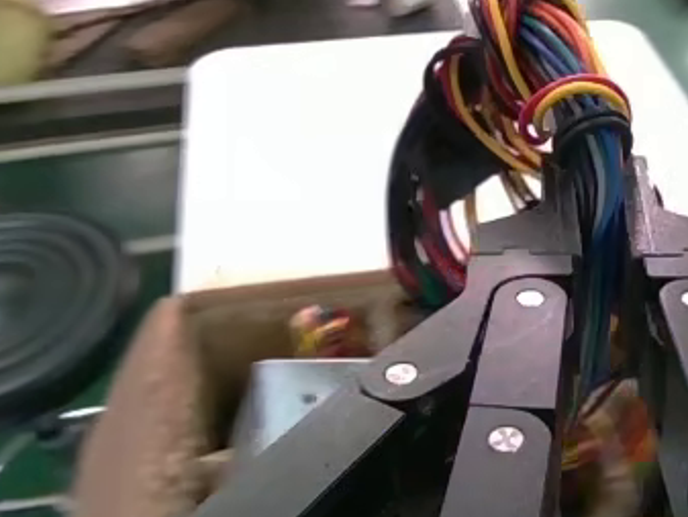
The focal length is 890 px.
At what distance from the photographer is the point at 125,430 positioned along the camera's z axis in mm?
429

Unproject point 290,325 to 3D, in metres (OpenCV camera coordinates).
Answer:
(-0.024, 0.032, 0.460)

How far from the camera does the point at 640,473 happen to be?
1.344ft

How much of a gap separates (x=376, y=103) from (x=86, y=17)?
90.6cm

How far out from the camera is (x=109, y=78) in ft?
5.08

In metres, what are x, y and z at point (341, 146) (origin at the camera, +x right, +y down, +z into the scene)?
(0.001, -0.123, 0.989)

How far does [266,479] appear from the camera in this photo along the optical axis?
0.296 feet

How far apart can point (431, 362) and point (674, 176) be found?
0.83 m

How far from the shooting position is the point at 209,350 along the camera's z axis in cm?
48.4

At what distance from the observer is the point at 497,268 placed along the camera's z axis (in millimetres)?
124

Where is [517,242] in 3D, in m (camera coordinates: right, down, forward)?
(0.026, -0.002, 0.130)

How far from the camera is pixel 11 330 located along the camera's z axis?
109.2 cm

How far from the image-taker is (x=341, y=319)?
465mm

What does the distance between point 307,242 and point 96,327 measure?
0.32 m

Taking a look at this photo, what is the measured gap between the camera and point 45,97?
1.58 metres

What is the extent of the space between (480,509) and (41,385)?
39.86 inches

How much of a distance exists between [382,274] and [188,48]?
49.98 inches
